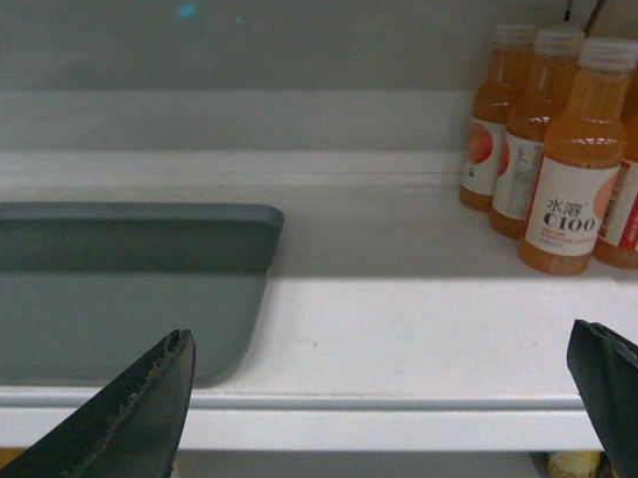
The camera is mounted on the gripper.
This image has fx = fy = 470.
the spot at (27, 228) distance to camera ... 51 centimetres
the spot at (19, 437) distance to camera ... 31 centimetres
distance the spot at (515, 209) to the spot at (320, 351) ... 26 centimetres
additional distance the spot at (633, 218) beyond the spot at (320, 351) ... 7 centimetres
